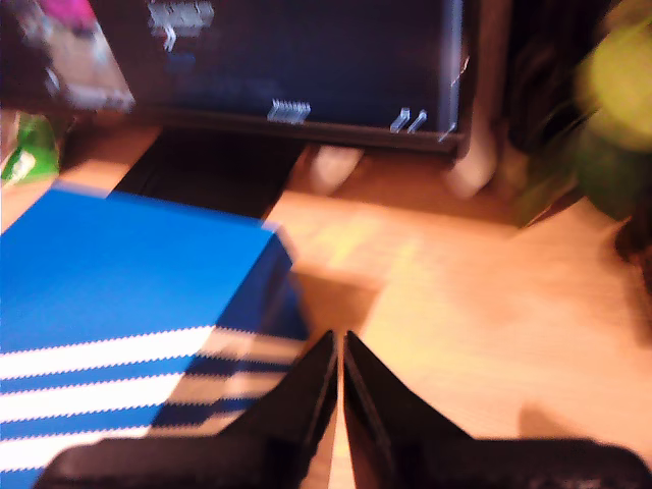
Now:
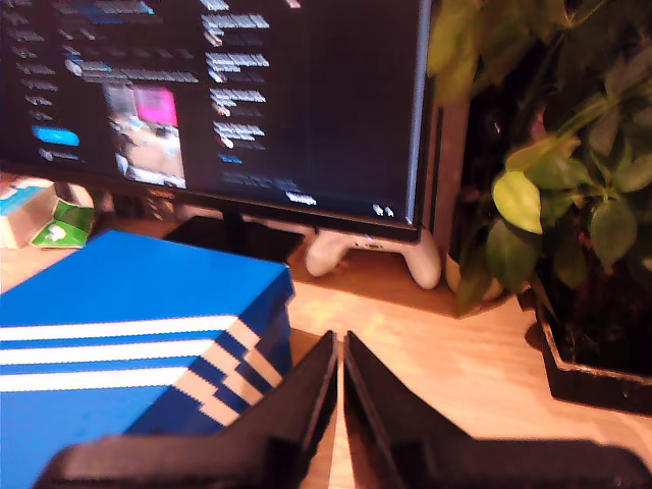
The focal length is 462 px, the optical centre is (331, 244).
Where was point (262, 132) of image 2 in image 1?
[213, 11]
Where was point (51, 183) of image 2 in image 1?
hidden
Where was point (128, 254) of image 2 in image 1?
[75, 222]
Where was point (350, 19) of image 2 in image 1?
out of view
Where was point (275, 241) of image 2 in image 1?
[278, 141]
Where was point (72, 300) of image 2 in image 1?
[10, 309]
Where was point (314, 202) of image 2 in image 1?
[311, 110]
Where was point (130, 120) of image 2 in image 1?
[39, 18]
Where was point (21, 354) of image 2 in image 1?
out of view
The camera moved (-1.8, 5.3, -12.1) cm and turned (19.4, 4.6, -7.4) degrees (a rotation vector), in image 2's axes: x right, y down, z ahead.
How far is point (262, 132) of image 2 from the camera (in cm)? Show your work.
In image 1: (213, 11)
Lens distortion: small
Corrected for the turn = (213, 11) rotated by (-19.4, -4.6, 7.4) degrees = (206, 167)
Disparity in x = 206 - 262 = -56 px
Pixels from centre = 206 - 331 = -125 px
Depth = (focal length * move right - pixels from centre * move ahead) / disparity = (462 * (-1.8) - (-125) * (-12.1)) / (-56) = (-831.6 - 1512.5) / (-56) = -2344.1 / (-56) = 41.9 cm
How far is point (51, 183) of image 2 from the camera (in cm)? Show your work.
In image 1: hidden, so can't triangulate
Depth by eye ~ 70.4 cm
